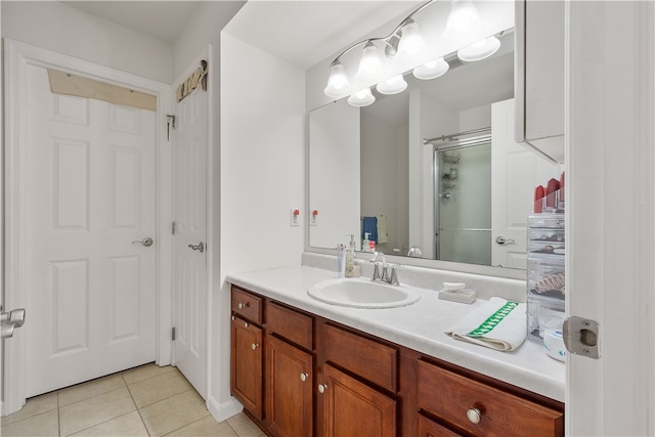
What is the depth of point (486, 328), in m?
0.85
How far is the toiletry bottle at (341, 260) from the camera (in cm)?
166.4
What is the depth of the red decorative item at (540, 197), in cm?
93.3
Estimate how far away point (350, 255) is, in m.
1.65
